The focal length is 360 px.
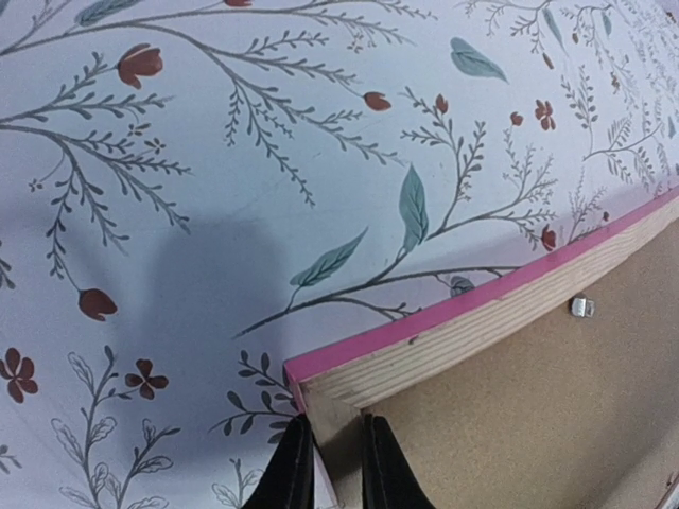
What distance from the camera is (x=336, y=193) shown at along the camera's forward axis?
112mm

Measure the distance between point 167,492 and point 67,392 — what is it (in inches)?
1.78

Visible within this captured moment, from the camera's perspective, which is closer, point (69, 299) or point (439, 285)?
point (69, 299)

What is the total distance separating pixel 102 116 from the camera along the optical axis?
8.9 centimetres

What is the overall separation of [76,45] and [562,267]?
19.1cm

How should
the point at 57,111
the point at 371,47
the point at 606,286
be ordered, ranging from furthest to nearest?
the point at 606,286
the point at 371,47
the point at 57,111

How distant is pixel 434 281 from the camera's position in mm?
123

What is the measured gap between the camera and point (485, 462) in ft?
0.377

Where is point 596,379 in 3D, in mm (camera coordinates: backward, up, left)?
(-139, -64, -129)

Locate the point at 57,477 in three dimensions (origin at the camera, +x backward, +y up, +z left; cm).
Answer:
(-7.8, -7.6, 9.2)

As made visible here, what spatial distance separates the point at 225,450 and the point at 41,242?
0.085 metres

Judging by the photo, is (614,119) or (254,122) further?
(614,119)

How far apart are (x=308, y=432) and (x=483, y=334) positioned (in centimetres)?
6.1

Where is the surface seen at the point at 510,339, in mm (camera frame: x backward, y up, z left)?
(-119, -33, -64)

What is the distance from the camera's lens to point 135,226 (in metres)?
0.092

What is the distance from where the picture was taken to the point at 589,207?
156mm

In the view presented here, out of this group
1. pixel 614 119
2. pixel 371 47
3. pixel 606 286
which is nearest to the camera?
pixel 371 47

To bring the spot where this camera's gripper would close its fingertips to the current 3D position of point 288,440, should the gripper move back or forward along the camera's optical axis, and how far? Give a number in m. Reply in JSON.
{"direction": "back", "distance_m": 0.018}

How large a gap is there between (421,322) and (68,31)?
15.3 centimetres

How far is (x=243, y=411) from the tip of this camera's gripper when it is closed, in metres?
0.030

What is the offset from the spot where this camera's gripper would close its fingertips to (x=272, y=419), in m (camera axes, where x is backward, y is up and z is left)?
(-0.010, -0.001, 0.020)

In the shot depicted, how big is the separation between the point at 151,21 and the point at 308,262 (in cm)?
9.7

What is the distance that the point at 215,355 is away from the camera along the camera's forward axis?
99mm

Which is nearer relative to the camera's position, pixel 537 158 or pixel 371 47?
pixel 371 47

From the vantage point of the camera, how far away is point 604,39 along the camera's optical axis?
0.180 m

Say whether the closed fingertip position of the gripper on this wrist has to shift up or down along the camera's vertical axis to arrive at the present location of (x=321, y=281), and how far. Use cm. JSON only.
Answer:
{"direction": "up", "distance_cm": 4.2}

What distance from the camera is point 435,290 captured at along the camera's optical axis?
0.402ft
